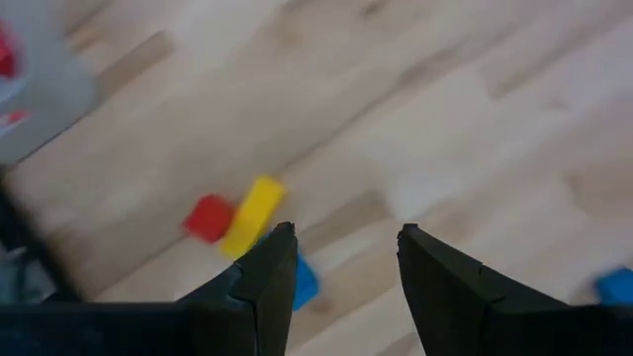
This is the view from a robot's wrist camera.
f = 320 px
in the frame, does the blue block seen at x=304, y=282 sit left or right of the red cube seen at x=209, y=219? right
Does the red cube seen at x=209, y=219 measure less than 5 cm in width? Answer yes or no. yes
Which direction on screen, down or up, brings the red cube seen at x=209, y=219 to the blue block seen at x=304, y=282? down
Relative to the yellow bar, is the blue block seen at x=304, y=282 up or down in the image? down
